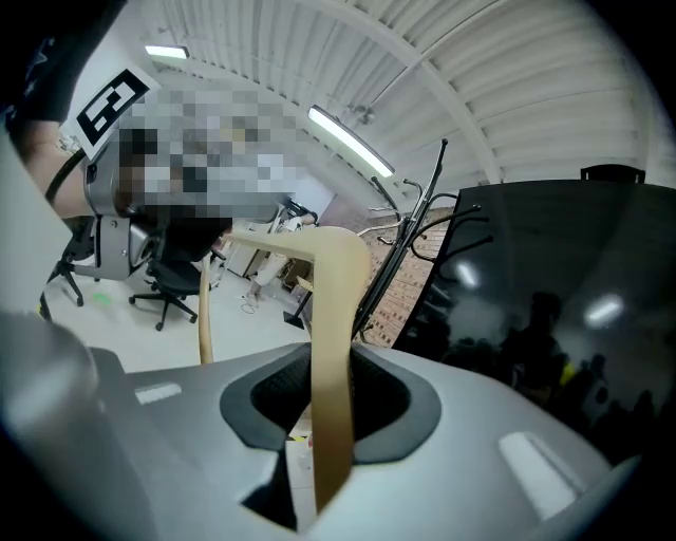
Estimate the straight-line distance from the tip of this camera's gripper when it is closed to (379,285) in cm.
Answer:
36.9

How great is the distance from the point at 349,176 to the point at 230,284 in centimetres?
256.4

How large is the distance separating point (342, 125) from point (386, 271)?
5.209ft

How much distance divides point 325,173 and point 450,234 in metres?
2.364

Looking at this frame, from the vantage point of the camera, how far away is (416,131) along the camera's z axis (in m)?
1.243

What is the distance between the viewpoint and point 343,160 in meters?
2.240

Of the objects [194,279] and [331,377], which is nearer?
[331,377]

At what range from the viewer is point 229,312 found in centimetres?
166.3

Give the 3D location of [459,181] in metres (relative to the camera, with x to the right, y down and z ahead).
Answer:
(1.406, -0.965, 1.424)

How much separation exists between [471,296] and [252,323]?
6.859 ft

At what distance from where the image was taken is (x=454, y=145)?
43.92 inches

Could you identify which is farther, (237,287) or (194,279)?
(237,287)

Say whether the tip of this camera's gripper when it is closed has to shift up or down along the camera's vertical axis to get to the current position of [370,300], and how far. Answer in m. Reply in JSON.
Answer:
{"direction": "down", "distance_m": 0.047}

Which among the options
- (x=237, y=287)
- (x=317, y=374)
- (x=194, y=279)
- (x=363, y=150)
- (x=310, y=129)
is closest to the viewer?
(x=317, y=374)

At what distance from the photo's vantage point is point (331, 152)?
2.194 metres

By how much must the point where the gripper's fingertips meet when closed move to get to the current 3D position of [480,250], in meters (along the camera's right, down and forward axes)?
(0.390, -0.093, 0.234)

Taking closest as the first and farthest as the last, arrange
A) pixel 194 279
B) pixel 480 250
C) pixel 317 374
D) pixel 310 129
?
pixel 317 374 → pixel 480 250 → pixel 194 279 → pixel 310 129

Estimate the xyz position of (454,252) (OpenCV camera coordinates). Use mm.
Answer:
(351, -41, 411)

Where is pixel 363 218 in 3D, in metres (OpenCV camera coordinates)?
(0.534, -0.932, 3.018)

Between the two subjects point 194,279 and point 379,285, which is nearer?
point 379,285

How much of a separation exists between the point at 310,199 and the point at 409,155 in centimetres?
305.9

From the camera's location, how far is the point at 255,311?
2.056m

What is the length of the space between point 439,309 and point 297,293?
3.416 m

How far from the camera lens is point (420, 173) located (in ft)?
5.685

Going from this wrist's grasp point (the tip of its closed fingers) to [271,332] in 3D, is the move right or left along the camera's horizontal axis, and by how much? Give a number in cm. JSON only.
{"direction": "left", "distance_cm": 81.3}

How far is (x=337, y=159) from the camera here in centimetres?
227.4

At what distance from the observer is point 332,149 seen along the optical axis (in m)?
2.135
